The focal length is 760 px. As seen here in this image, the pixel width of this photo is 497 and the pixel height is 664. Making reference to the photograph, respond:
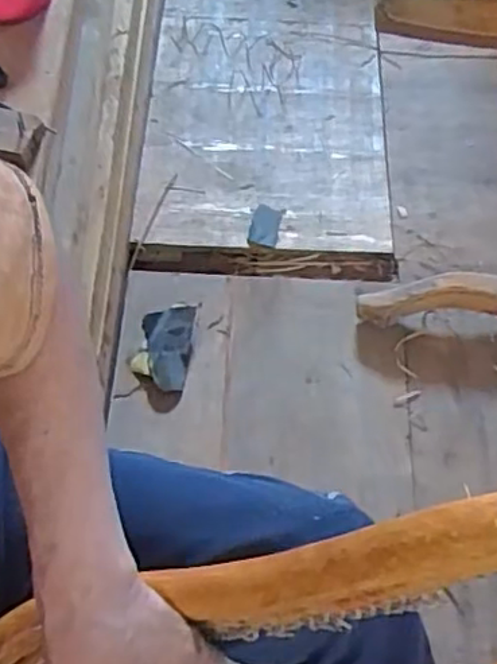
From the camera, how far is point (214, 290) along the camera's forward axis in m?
1.064

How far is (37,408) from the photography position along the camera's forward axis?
431mm

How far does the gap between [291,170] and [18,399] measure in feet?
2.714

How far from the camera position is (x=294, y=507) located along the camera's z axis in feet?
1.746

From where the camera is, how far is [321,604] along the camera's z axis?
1.432ft

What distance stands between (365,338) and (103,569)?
2.169 feet

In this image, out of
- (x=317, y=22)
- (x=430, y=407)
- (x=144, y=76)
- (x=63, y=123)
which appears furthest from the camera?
(x=317, y=22)

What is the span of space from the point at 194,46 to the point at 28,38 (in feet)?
1.566

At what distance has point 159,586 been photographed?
19.15 inches

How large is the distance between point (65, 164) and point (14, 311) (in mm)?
539

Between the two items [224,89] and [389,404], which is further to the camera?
[224,89]

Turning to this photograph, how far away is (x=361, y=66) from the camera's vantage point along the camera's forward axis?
50.68 inches

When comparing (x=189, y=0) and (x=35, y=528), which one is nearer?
(x=35, y=528)

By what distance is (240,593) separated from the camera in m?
0.460

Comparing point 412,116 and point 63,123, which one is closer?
point 63,123

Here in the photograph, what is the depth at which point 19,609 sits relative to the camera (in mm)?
504

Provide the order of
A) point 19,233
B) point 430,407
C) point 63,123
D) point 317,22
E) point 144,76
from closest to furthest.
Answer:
point 19,233 < point 63,123 < point 430,407 < point 144,76 < point 317,22

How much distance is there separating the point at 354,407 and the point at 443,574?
67.6cm

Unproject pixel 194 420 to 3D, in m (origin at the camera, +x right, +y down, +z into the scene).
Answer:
(-0.071, 0.116, 1.028)

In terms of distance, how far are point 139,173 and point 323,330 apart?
38.4 centimetres

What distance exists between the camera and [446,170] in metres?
1.195

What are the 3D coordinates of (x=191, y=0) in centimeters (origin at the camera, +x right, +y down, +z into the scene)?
(-10.7, -62.1, 136.6)

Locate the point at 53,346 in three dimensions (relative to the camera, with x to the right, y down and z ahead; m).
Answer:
(-0.108, 0.007, 0.427)
